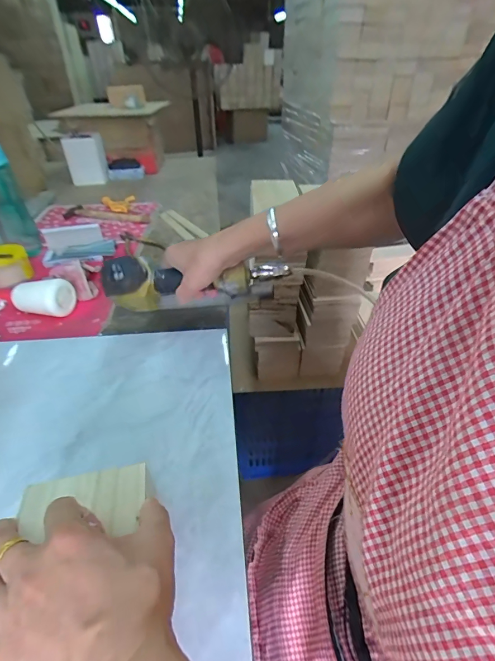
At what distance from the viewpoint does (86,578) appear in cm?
20.2

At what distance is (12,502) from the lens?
34.8cm

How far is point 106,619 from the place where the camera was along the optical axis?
18.9 cm

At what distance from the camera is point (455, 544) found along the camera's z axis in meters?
0.11

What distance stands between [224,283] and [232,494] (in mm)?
261

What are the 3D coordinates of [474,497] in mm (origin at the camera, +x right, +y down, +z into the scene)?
(71, 52, 109)

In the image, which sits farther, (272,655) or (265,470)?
(265,470)

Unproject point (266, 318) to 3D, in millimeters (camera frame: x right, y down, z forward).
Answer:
(42, -26, 764)

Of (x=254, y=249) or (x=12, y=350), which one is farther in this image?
(x=12, y=350)

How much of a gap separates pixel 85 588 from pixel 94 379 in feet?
1.04

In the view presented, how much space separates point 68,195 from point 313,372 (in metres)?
0.96

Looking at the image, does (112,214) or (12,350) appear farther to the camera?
(112,214)

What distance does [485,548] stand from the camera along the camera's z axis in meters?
0.10

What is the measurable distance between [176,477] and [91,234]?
65.3cm

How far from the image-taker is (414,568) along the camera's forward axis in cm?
12.5

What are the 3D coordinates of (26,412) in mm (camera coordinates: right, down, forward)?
(-273, 102, 434)

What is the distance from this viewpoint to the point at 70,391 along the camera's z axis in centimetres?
46.5

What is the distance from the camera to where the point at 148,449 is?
1.284 ft

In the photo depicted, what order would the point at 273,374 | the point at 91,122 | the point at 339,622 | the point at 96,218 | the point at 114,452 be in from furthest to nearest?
the point at 91,122, the point at 96,218, the point at 273,374, the point at 114,452, the point at 339,622

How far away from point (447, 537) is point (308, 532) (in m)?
0.27

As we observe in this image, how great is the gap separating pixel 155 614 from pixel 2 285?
2.370ft

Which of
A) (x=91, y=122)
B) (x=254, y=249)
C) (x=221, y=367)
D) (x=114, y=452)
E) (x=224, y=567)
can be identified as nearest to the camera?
(x=224, y=567)

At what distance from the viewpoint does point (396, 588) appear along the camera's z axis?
136 mm
